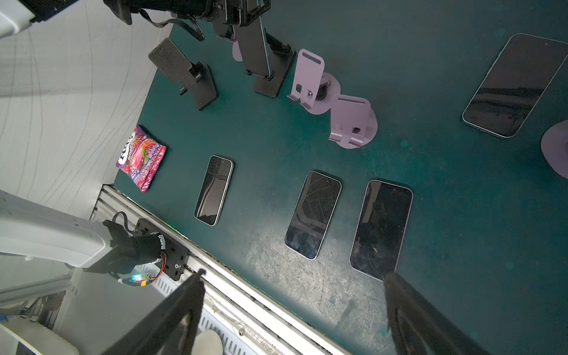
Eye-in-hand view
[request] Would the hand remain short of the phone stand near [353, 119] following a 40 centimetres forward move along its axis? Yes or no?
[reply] no
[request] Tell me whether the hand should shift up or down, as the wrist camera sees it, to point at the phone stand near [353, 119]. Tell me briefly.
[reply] Up, as the camera sees it.
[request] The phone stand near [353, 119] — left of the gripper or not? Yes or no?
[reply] no
